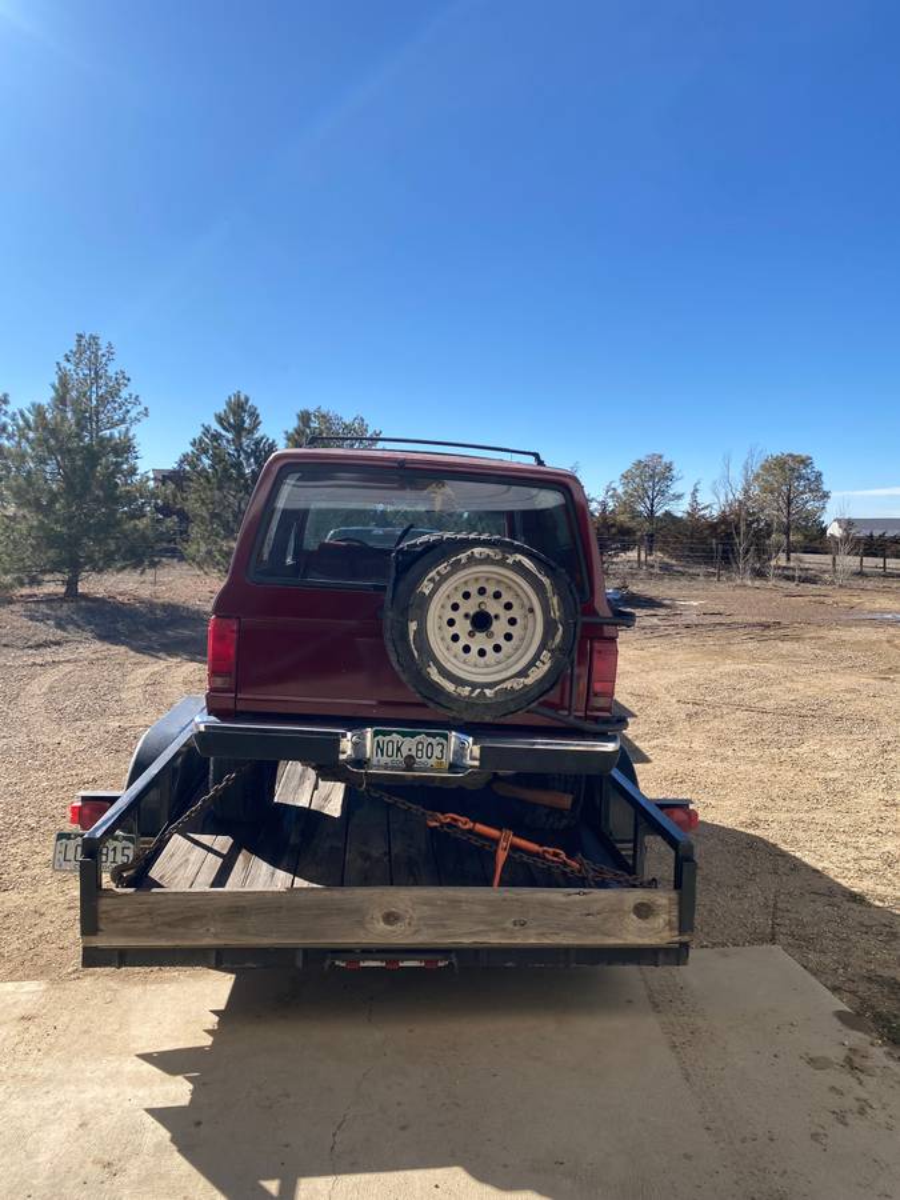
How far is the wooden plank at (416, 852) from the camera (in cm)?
351.0
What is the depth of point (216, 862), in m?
3.27
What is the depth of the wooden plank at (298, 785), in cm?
441.4
